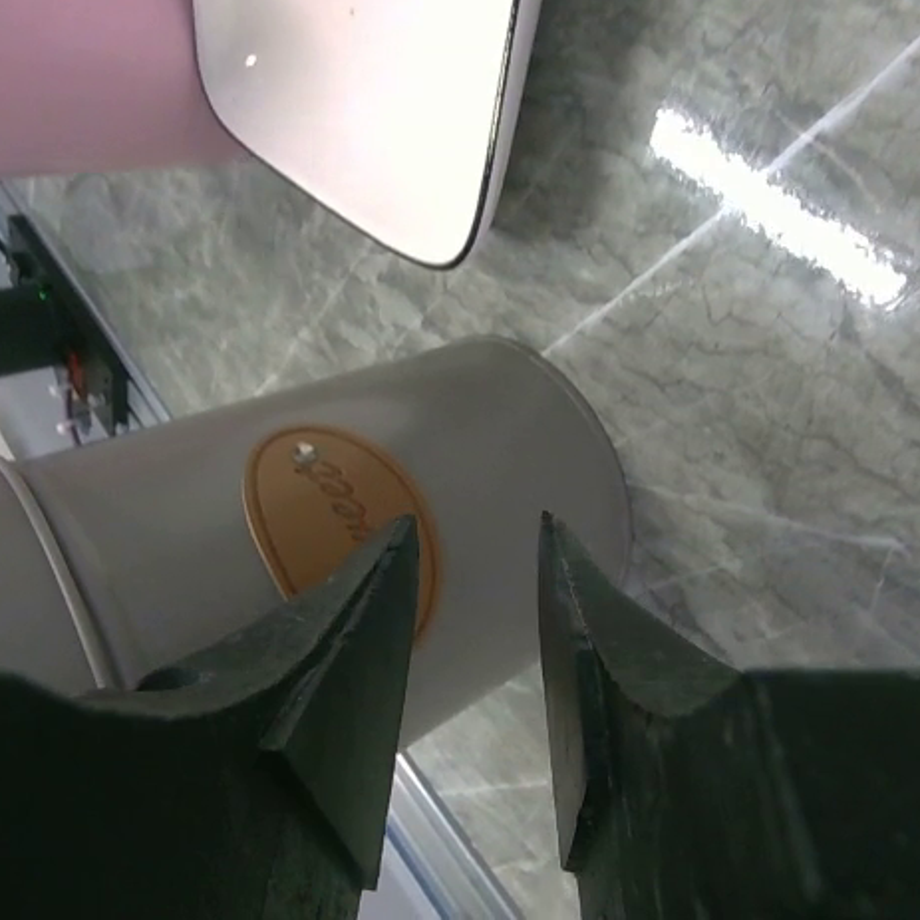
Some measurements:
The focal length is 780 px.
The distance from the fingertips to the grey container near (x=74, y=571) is 0.074m.
